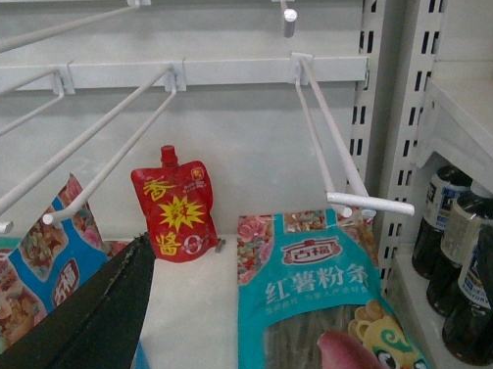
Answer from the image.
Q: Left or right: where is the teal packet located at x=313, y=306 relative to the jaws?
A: right
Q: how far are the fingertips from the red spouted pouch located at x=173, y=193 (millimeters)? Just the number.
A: 446
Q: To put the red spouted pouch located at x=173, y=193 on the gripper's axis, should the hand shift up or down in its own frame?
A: down
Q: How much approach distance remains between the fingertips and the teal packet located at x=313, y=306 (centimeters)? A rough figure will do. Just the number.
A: 22
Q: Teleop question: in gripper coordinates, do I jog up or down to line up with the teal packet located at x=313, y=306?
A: down
